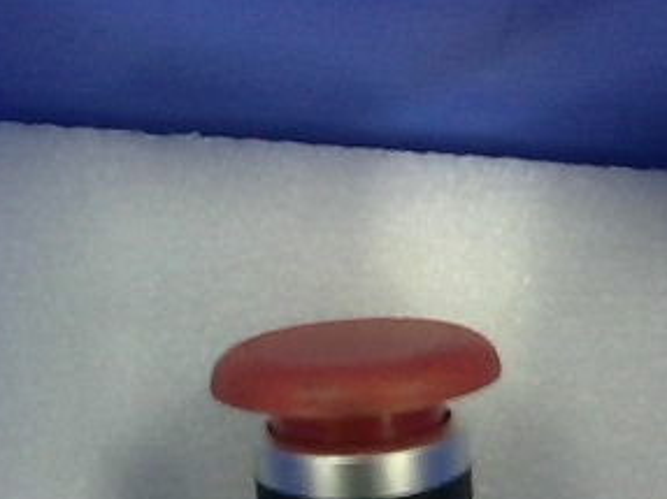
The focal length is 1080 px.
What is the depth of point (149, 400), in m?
0.171
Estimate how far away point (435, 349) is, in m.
0.146
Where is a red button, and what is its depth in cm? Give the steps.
Location: (342, 386)
Opposite edges: (212, 385), (482, 385)
Apparent size = 482 - 212 = 270 px
Physical size ~ 3.7 cm
Distance = focal length * physical size / apparent size = 1080 * 3.7 / 270 = 14.8 cm
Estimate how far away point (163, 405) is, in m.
0.171
